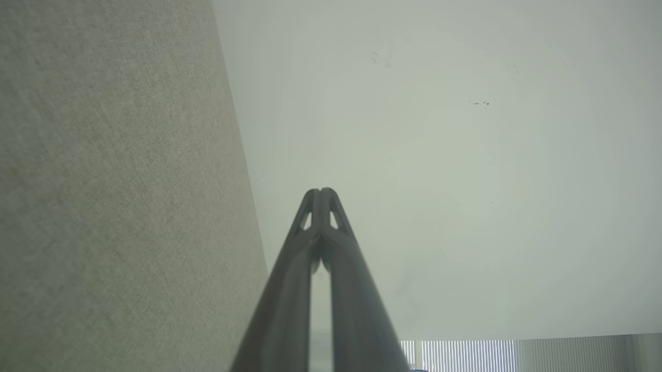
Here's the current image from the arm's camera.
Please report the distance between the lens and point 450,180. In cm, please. It's 68.3cm away.
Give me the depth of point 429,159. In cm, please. Close to 65.1cm.
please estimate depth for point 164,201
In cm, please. The depth is 20.8cm.
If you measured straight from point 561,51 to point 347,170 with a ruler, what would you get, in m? Around 0.530m.
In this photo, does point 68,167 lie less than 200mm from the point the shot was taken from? yes
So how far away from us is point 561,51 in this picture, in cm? I'd estimate 50.3cm.
